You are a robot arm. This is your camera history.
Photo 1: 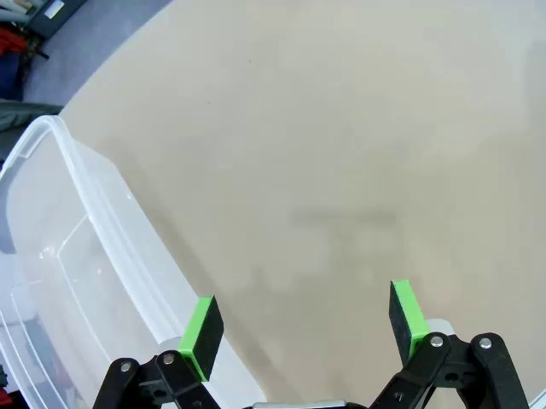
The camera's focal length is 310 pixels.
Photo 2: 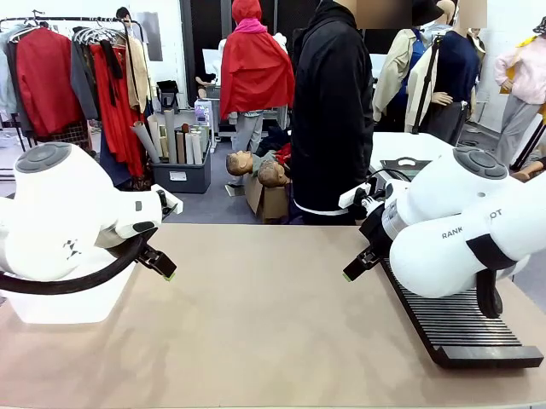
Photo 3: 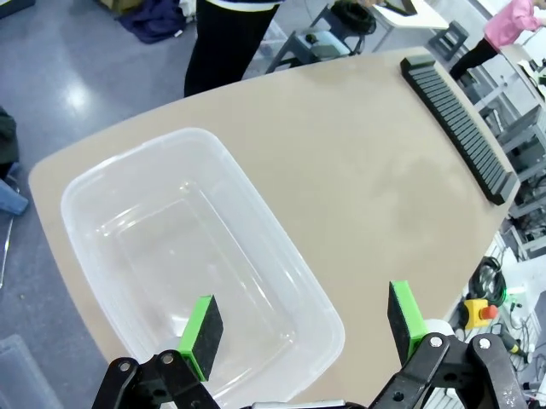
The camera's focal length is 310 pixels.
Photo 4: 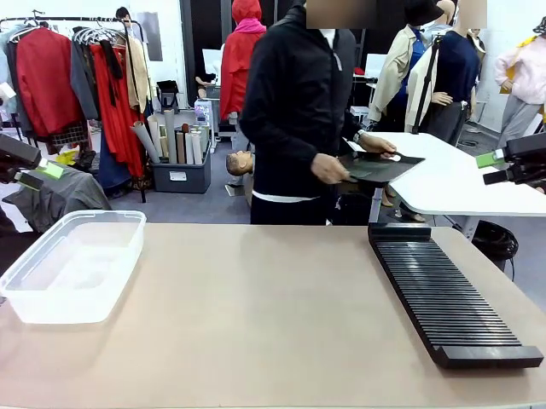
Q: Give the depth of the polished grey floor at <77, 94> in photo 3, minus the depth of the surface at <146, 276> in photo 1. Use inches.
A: 48.2
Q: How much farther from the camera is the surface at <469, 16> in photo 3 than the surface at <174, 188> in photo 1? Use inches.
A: 91.9
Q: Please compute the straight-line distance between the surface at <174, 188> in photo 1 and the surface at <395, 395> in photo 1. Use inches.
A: 10.1
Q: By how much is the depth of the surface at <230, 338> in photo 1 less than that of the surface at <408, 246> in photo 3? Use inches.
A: 11.7
